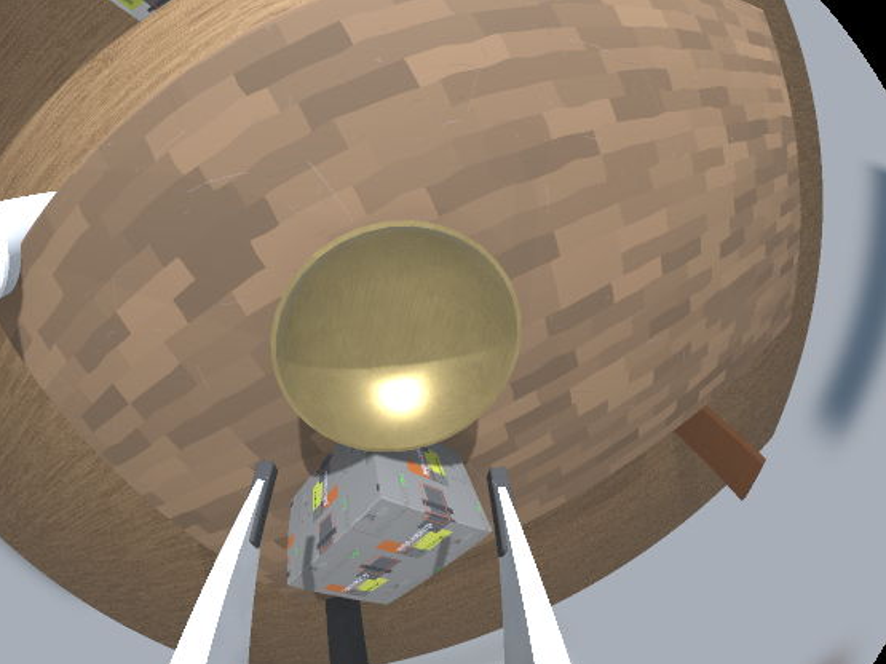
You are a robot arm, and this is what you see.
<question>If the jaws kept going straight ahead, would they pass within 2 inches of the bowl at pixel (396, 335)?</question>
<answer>yes</answer>
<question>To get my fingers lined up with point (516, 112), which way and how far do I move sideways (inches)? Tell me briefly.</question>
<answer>Around 3 inches right.</answer>
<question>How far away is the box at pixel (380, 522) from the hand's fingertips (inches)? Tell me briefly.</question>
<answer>About 4 inches.</answer>
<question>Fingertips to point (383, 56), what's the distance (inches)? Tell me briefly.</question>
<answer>Something like 10 inches.</answer>
